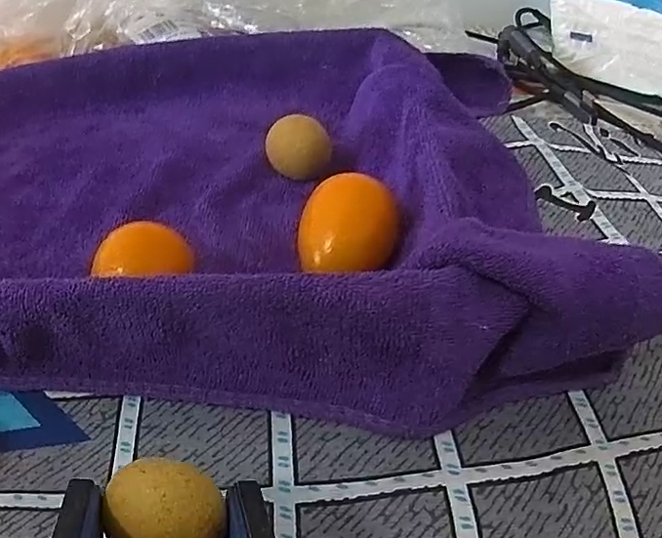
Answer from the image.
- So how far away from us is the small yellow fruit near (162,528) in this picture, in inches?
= 4
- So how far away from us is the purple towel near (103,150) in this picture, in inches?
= 11
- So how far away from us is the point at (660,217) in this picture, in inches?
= 9
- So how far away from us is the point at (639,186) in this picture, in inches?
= 10
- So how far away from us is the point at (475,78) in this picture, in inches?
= 12
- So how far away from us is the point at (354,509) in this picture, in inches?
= 5
